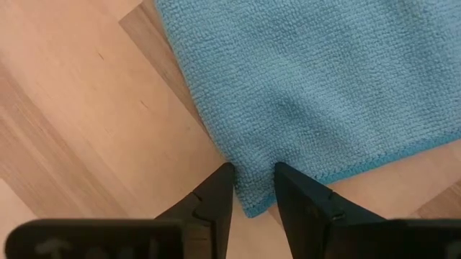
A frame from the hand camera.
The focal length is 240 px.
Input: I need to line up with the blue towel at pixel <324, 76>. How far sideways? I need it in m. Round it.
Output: About 0.03 meters to the right, I think.
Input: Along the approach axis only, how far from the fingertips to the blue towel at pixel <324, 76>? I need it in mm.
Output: Approx. 11 millimeters.
